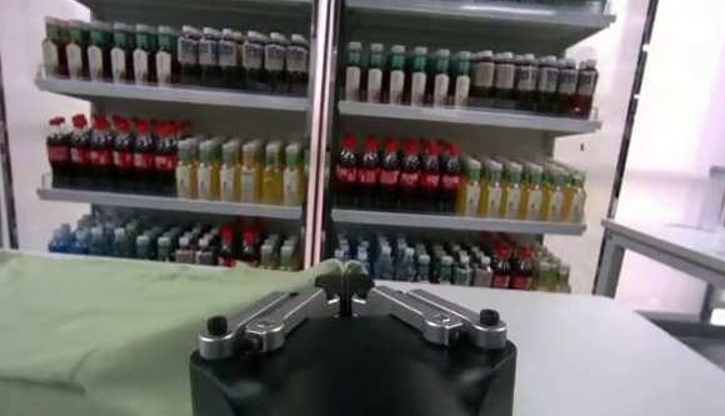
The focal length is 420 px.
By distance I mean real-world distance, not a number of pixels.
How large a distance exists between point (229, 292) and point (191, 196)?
39.53 inches

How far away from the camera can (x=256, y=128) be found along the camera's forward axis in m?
1.676

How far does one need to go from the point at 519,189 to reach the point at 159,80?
1262mm

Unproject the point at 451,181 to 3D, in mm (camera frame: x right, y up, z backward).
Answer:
(303, 89, -1420)

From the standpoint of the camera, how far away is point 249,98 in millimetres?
1341

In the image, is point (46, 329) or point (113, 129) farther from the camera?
point (113, 129)

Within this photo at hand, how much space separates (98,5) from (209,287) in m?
1.598

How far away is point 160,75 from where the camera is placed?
1358 millimetres

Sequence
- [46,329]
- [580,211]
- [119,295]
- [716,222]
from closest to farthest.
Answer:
[46,329] < [119,295] < [716,222] < [580,211]

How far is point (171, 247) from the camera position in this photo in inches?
56.39

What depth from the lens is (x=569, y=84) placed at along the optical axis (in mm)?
1407

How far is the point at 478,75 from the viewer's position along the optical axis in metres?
1.398

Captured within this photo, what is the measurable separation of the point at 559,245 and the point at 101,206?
188.5 cm

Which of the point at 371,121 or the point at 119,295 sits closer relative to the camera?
the point at 119,295

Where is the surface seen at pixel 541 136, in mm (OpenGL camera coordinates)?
(746, 296, -1743)

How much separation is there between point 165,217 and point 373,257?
86.1 cm

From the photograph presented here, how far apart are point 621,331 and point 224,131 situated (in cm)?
152.9

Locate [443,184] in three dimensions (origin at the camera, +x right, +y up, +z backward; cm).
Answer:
(27.5, 8.1, -142.7)

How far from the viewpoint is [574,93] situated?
1.418 meters

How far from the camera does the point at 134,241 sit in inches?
56.22

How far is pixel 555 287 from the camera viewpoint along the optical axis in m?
1.457

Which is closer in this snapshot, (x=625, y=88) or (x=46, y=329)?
(x=46, y=329)

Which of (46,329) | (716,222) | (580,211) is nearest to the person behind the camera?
(46,329)
